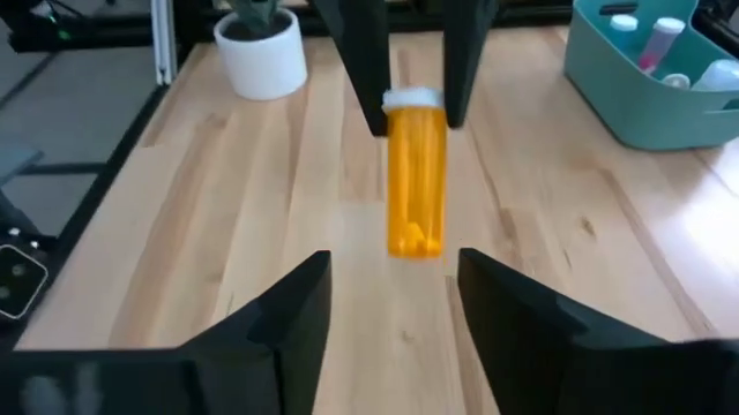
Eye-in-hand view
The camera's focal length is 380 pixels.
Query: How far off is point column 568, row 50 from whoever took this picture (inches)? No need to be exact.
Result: 17 inches.
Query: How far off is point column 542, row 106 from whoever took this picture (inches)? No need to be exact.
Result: 17 inches.
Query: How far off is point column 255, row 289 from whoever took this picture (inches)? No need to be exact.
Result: 11 inches.
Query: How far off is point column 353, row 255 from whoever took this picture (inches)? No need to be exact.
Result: 12 inches.
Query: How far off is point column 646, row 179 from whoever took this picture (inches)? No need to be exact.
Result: 13 inches.
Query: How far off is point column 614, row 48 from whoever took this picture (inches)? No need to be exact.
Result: 14 inches.
